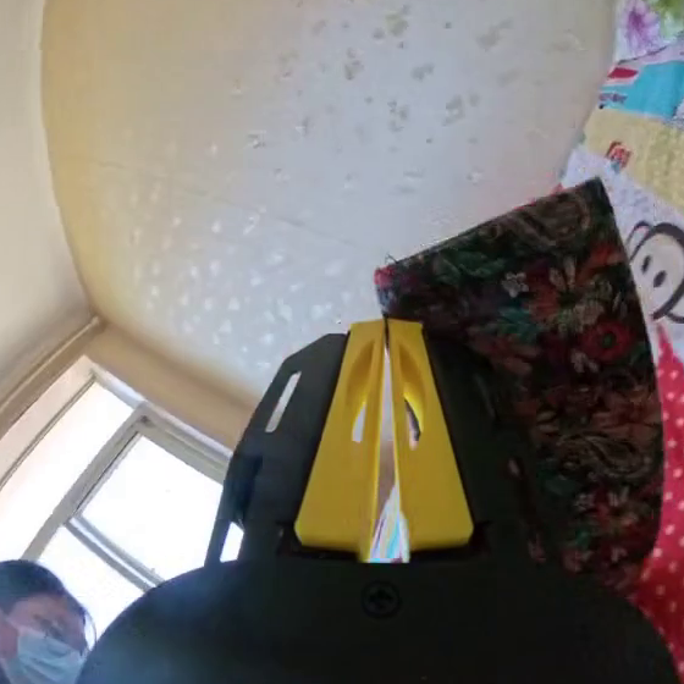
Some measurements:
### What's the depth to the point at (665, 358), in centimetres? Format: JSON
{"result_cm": 26.6}

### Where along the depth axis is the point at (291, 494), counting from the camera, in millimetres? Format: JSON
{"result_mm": 67}

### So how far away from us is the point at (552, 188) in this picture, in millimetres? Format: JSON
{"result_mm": 811}

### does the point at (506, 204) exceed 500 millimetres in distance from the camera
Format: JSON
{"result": true}

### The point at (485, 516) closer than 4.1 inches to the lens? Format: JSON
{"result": true}

